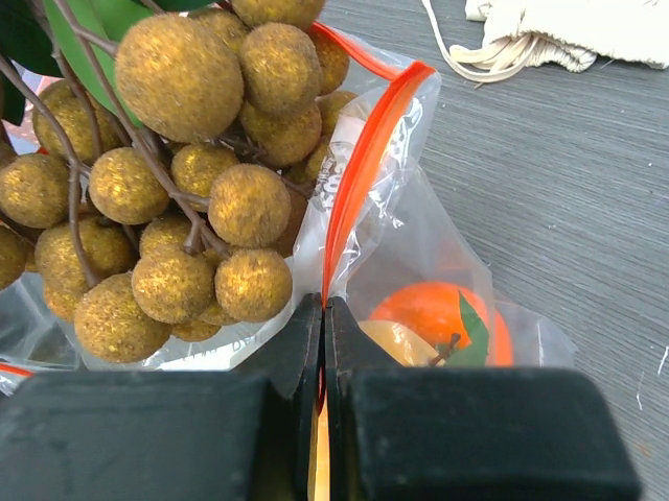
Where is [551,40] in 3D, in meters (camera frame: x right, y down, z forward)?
(0.167, -0.161, 0.304)

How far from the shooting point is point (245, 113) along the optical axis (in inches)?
4.49

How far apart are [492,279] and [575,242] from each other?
0.184 feet

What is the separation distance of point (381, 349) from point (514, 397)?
0.201 feet

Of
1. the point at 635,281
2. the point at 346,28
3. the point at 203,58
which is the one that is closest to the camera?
the point at 203,58

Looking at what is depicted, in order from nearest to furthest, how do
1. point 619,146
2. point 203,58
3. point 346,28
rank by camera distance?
1. point 203,58
2. point 619,146
3. point 346,28

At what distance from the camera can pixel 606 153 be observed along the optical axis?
27.6 cm

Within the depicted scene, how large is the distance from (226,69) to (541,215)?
0.824 ft

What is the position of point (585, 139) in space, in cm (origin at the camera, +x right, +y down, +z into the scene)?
(18.0, -8.1, 28.5)

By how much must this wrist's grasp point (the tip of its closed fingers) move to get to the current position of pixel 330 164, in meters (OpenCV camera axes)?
(0.003, -0.048, -0.014)

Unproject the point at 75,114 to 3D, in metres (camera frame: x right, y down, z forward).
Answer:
(-0.072, -0.040, 0.115)

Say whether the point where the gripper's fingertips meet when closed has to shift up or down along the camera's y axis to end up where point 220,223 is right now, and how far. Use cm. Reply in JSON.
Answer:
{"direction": "up", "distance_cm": 2.6}

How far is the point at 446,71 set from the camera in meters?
0.354

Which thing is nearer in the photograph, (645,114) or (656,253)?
(656,253)

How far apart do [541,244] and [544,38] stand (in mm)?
163

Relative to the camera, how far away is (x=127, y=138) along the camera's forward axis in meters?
0.119

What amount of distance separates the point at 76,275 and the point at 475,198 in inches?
10.25

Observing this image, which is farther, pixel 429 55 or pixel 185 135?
pixel 429 55

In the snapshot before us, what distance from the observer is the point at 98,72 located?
0.100 meters

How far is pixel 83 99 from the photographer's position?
11.3 centimetres

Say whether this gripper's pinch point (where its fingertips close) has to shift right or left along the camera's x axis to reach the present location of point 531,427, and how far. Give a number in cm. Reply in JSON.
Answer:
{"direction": "right", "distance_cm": 1.8}

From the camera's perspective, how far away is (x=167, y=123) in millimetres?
88

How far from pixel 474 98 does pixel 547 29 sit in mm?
66

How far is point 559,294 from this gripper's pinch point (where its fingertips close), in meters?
0.180

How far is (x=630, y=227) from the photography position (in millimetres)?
253

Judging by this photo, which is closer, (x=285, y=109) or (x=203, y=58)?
(x=203, y=58)

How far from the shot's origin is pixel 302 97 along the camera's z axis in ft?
0.348
